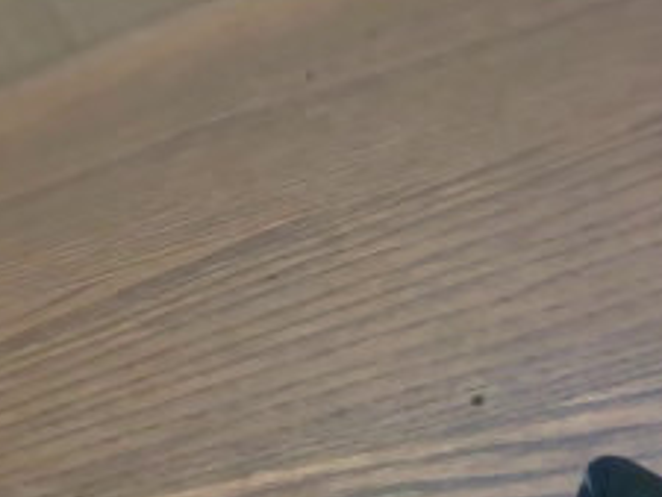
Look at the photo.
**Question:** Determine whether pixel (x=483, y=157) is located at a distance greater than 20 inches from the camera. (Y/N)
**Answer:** N

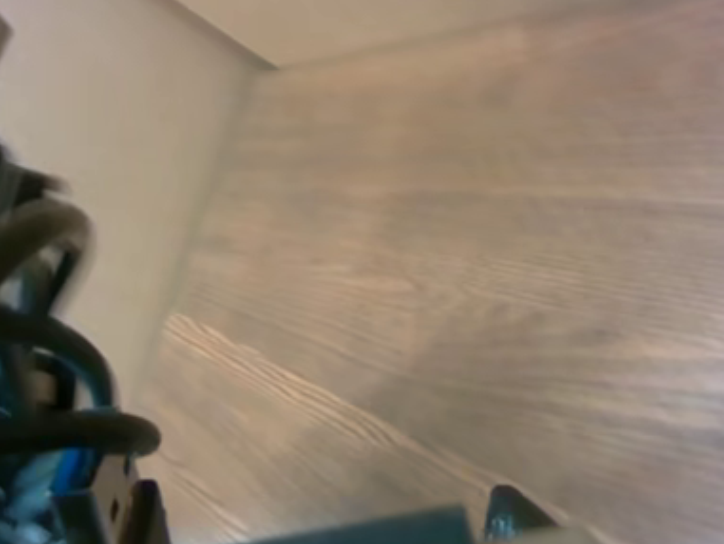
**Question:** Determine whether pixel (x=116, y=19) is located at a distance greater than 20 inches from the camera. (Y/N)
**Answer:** Y

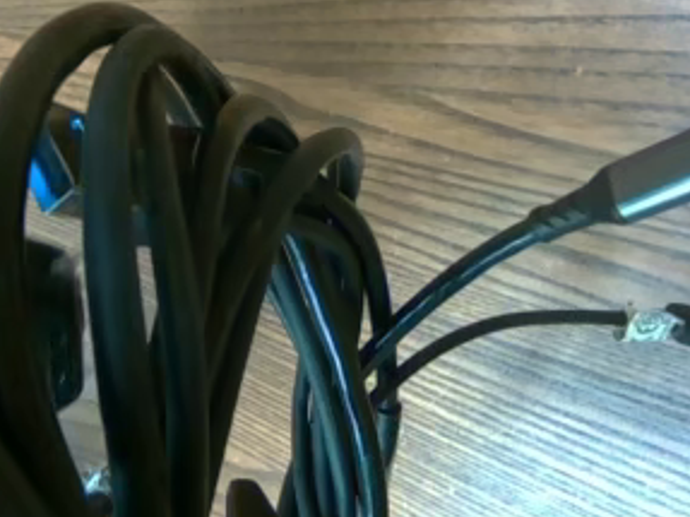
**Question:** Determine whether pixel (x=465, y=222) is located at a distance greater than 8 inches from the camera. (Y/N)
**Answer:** Y

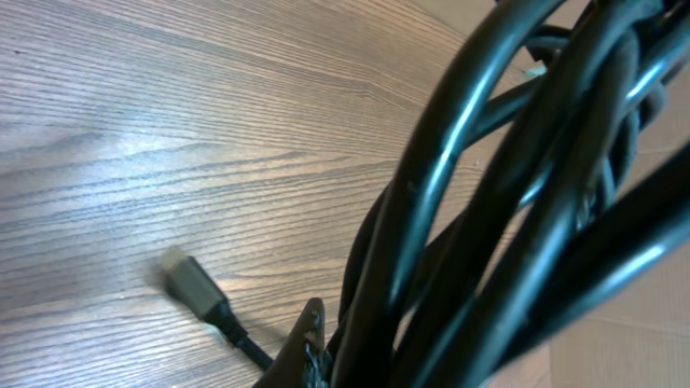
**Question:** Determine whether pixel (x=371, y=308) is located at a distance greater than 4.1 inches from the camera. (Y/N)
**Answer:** N

